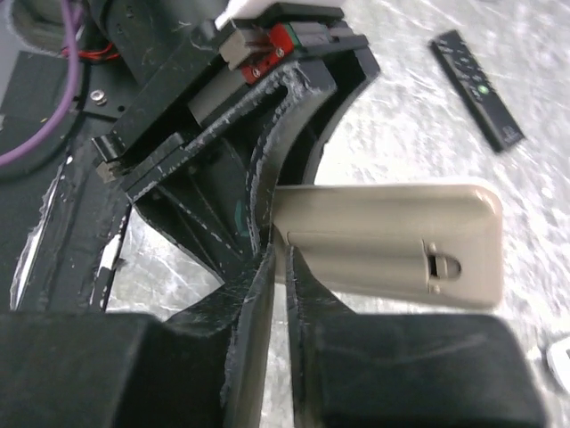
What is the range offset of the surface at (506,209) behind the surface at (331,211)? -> 0.24 m
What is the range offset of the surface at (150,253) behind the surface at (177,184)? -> 0.16 m
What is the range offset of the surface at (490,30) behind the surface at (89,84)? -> 0.11 m
